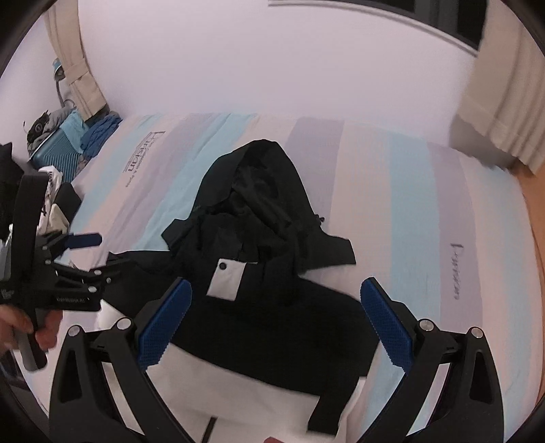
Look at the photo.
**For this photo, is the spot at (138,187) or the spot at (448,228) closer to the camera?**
the spot at (448,228)

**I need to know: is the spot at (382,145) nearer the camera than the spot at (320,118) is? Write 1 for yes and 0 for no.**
1

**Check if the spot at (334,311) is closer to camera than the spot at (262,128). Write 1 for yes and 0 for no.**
1

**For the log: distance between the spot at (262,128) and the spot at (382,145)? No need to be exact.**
36 centimeters

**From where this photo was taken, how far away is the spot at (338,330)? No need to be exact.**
29 centimeters

